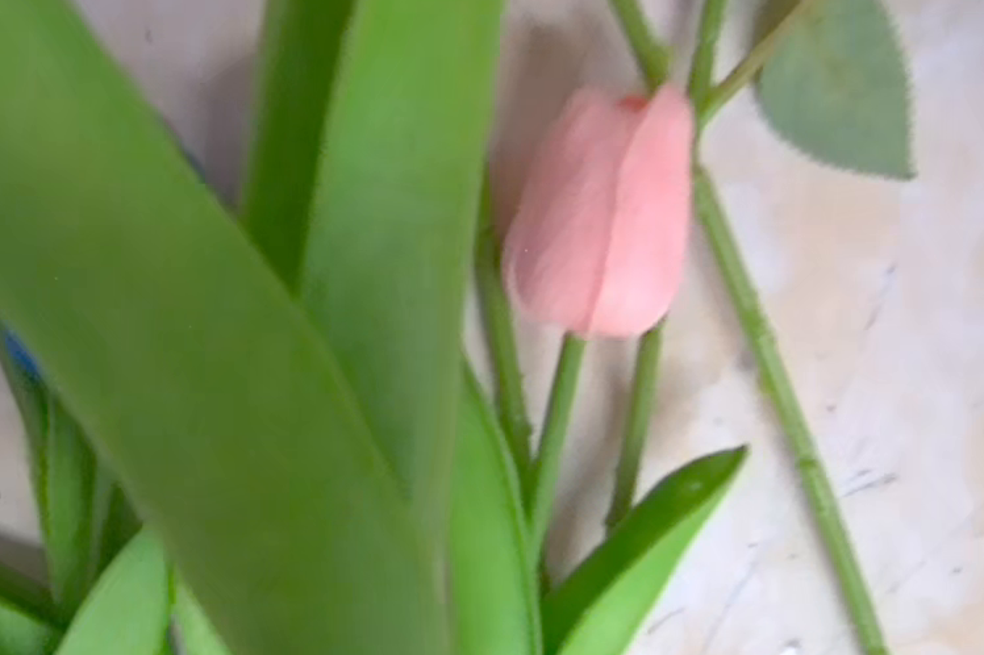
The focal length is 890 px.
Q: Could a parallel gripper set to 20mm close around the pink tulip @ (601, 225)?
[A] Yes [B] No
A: [B]
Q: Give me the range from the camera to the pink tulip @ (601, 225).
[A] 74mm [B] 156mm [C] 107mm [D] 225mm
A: [B]
